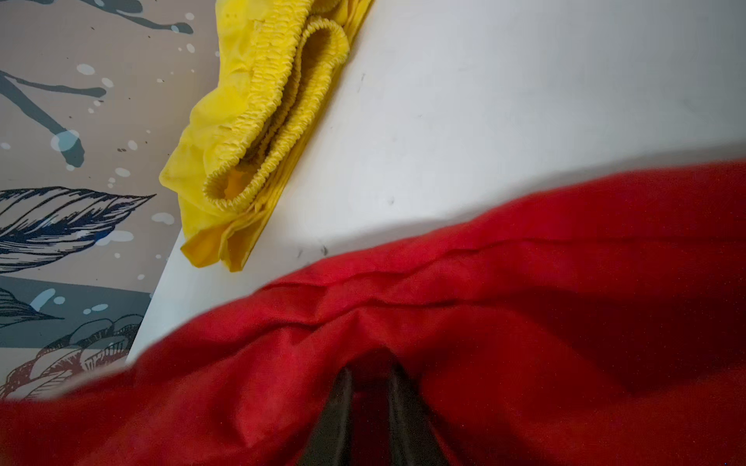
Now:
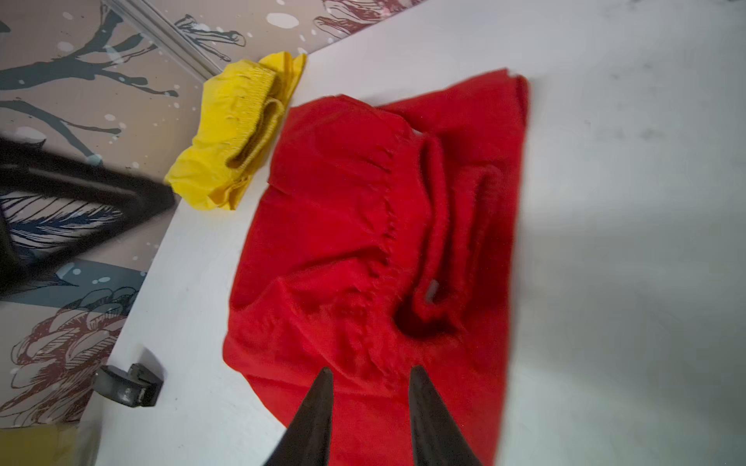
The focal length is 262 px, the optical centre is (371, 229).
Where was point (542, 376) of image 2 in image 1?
out of view
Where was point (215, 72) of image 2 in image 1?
out of view
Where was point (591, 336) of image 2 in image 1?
out of view
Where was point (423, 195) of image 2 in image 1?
out of view
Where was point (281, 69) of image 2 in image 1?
out of view
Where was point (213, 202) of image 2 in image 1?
[193, 262]
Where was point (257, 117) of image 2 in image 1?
[286, 67]
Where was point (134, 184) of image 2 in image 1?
moved
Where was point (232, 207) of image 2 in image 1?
[235, 266]
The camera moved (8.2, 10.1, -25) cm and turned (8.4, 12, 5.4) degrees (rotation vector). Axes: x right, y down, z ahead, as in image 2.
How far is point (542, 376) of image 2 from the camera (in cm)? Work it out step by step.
Match in image 1: out of view, so can't triangulate
Depth by eye ≈ 16.4 cm
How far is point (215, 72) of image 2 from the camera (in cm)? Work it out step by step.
Match in image 1: out of view, so can't triangulate
Depth by eye ≈ 64.1 cm
